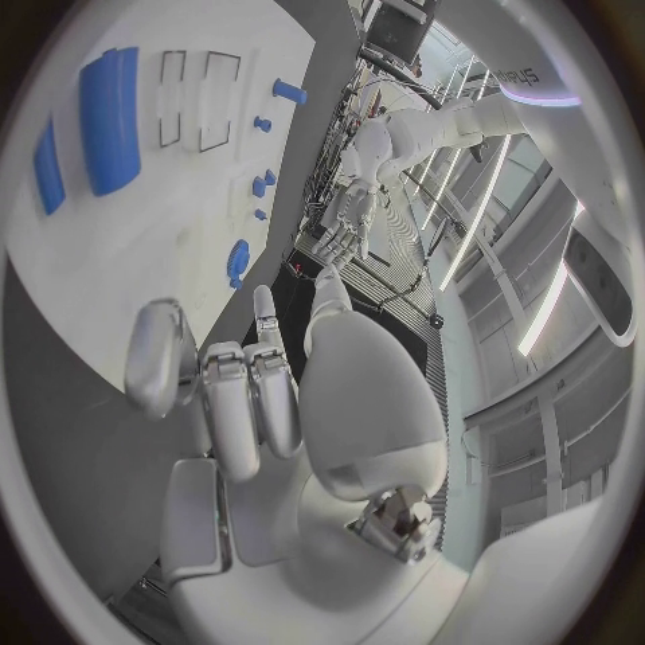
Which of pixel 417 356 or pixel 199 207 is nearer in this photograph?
pixel 199 207

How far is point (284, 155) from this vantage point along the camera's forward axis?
0.334m

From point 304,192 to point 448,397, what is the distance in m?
2.067

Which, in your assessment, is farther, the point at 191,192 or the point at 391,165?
the point at 391,165

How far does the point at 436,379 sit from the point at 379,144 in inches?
73.08

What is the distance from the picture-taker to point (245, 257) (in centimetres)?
30.8

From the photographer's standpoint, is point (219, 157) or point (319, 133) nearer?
point (219, 157)

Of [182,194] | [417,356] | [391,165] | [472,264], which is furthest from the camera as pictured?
[472,264]

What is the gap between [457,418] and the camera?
1.548 metres

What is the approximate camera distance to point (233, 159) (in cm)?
16.9

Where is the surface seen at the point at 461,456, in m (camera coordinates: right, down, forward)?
(1.538, 1.143, 1.359)

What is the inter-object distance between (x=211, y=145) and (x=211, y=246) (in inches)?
4.80

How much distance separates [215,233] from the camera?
0.694 ft

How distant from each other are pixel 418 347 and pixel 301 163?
4.760ft

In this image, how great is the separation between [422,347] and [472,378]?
4.546ft

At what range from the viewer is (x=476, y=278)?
250.9cm

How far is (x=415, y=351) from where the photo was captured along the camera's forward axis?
139.6 cm

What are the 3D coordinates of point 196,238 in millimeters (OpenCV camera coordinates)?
(-139, -78, 175)

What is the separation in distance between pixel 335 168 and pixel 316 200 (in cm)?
16.9

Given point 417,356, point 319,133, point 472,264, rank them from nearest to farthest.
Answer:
1. point 319,133
2. point 417,356
3. point 472,264

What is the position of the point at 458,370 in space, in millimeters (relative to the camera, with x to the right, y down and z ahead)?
(1826, 496, 1882)

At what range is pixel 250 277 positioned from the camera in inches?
18.73

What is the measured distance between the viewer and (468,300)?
8.603 feet
